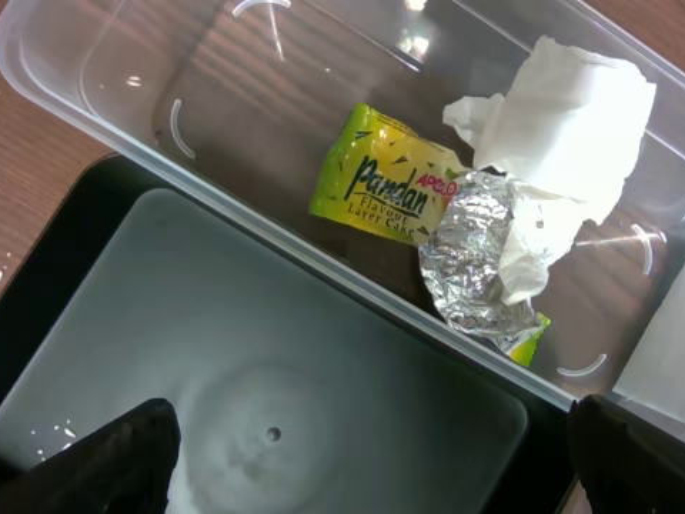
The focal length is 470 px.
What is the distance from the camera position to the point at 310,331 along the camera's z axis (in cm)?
24.8

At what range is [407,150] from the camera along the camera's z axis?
0.22m

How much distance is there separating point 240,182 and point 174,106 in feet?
0.17

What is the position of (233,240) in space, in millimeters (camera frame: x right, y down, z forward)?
(-56, -8, 245)

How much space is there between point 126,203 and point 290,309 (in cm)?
9.7

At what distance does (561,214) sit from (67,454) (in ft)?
0.73

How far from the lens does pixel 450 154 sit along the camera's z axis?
0.23 metres

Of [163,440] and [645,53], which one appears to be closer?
[163,440]

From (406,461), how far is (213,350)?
0.393ft

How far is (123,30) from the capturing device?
0.24 metres

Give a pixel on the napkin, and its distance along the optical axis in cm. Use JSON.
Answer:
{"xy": [565, 106], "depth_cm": 17.9}

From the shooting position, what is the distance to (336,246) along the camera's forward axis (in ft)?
0.82

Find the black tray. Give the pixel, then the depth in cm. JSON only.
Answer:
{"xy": [273, 356], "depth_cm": 24.7}

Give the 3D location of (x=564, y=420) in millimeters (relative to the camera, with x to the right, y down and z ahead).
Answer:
(117, 86, 234)

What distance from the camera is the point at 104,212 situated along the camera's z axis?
0.740ft

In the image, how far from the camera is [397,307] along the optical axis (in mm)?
158

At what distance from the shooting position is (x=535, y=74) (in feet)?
0.59

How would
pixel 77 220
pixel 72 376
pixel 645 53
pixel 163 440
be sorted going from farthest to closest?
pixel 72 376
pixel 77 220
pixel 645 53
pixel 163 440

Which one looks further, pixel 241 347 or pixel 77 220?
pixel 241 347
